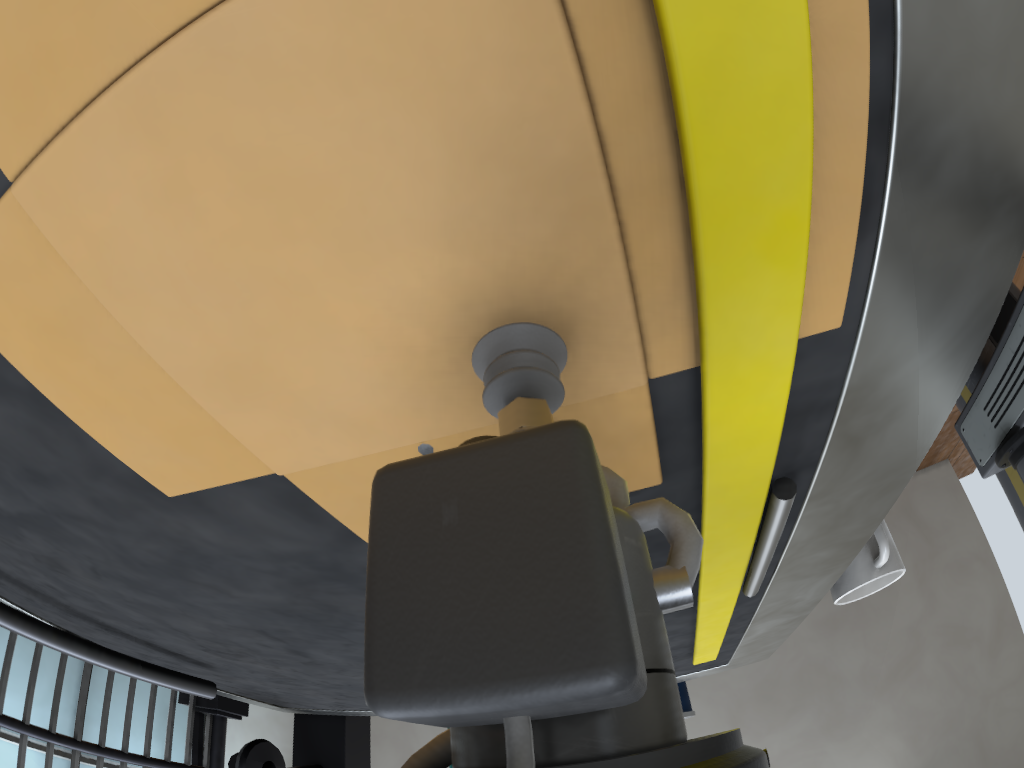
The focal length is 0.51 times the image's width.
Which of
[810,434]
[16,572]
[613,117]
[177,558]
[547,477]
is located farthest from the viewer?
[16,572]

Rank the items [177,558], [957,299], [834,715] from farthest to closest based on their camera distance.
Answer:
1. [834,715]
2. [177,558]
3. [957,299]

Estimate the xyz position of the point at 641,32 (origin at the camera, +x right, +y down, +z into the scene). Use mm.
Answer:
(23, -63, 76)

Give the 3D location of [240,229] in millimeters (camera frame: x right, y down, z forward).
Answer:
(-59, -33, 98)

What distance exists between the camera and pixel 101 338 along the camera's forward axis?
11.7 centimetres

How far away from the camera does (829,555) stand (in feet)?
1.03

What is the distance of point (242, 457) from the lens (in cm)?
16.3

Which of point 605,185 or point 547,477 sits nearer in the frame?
point 547,477

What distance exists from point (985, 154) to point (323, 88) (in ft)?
0.55

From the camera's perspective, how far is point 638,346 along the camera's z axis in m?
0.13

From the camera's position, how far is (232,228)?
9.7 centimetres

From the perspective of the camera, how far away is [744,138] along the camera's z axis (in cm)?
8.6

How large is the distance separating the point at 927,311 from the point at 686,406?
9.5 cm

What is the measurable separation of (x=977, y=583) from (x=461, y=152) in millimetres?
3287

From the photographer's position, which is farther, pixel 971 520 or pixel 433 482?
pixel 971 520

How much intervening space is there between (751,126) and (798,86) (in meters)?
0.01

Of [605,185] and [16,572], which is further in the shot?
[16,572]

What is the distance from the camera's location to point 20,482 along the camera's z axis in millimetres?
178

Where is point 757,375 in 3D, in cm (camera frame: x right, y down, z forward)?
(7.1, -0.2, 13.9)

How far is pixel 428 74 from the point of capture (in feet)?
0.26

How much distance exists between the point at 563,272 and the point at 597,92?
0.04 metres

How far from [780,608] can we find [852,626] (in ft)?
7.97

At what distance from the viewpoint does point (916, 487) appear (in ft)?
7.66
